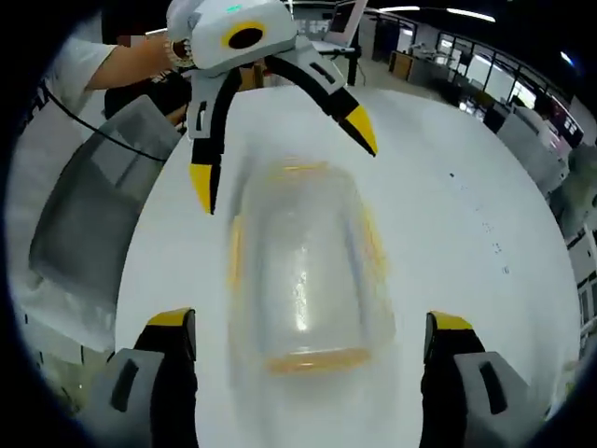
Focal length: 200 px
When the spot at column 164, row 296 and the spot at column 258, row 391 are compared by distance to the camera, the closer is the spot at column 258, row 391.
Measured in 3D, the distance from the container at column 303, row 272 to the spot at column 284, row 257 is 2.9 centimetres.
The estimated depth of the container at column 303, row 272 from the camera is 21.2 centimetres.
